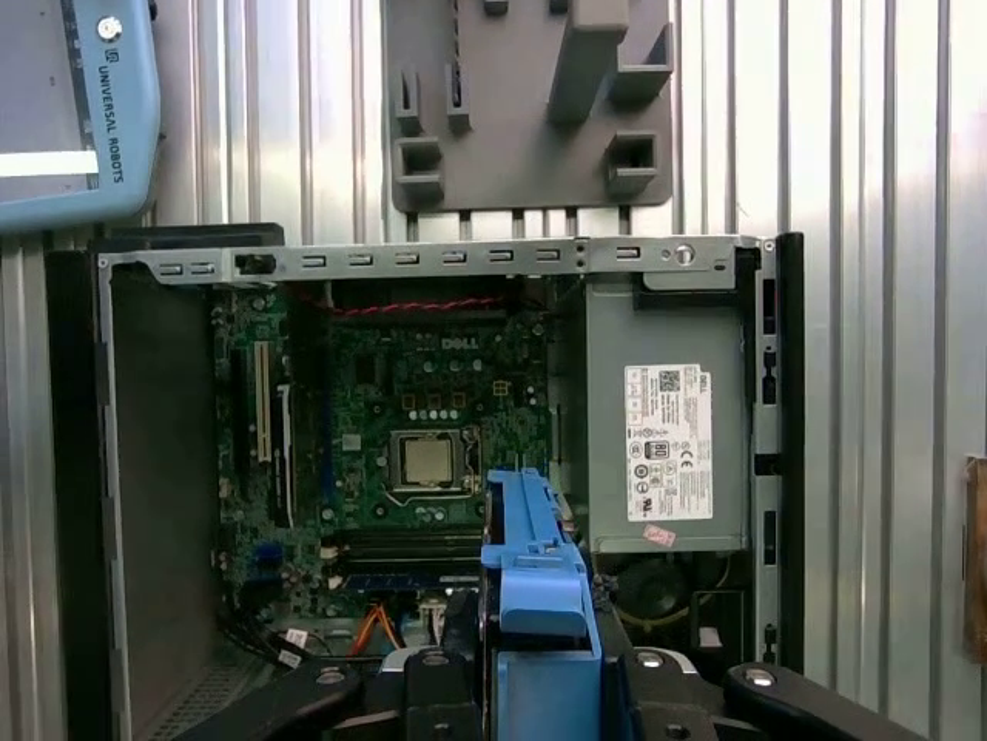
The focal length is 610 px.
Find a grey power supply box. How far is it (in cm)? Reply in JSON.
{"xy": [662, 417], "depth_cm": 30.2}
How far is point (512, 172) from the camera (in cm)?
44.7
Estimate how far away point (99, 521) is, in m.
0.294
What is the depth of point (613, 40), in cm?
32.0
